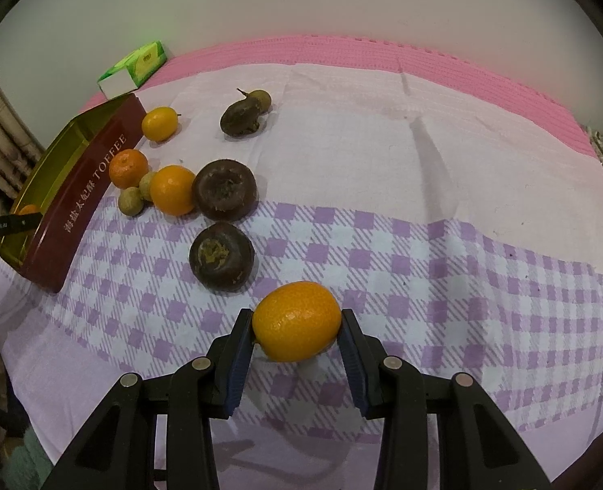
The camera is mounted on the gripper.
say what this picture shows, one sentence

A black two-jaw gripper is around an orange citrus fruit over a cloth-covered surface, with more fruit and a box further back.

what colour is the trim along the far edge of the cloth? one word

Pink

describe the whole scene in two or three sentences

Black gripper jaws reach in from the bottom of the frame with a round orange fruit between them. Behind them, assorted fruits, including dark purple-brown ones, sit on a pale cloth with a checked section. An open brown box with lettering on its side is at the left, near a small green and white packet.

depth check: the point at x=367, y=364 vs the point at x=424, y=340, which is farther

The point at x=424, y=340 lies farther out.

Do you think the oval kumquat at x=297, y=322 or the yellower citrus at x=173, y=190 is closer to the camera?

The oval kumquat is nearer.

